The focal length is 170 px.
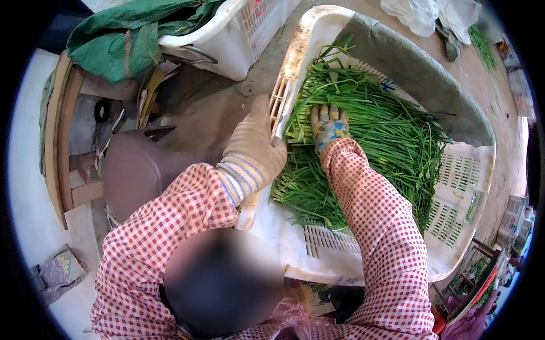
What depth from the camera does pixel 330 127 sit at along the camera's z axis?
1.179 feet

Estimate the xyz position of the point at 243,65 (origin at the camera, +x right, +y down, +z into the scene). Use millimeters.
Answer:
(-97, -321, 481)

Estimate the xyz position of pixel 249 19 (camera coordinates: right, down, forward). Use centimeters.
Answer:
(-5.8, -34.9, 30.1)

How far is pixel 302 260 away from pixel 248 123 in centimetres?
25.0

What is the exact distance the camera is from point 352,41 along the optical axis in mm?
245

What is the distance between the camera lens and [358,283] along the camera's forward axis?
252 mm

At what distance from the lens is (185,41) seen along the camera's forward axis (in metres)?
0.215

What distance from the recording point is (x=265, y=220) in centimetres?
37.8

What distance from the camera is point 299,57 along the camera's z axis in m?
0.212

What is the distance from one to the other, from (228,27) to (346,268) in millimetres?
544

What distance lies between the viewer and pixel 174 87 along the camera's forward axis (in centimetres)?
59.1

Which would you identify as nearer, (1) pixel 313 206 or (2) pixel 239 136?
(2) pixel 239 136

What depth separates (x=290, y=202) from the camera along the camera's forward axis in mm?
459

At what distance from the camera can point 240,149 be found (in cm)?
20.3

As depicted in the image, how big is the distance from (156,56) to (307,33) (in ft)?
0.952

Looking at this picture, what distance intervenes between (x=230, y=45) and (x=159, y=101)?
478 mm

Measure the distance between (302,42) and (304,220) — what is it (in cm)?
42.0

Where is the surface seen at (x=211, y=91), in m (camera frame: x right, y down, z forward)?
(-0.238, -0.283, 0.584)

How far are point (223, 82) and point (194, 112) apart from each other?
16.1 centimetres
